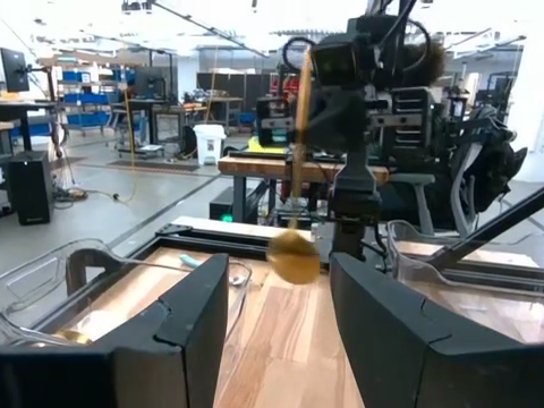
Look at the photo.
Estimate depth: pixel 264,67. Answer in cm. Approx. 509.7 cm.
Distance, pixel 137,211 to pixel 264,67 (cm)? Approx. 282.4 cm.
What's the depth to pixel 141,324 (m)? Approx. 0.062 m.
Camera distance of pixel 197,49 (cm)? Approx. 507.8 cm.
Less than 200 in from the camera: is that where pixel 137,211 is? Yes.
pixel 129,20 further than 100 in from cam Yes.
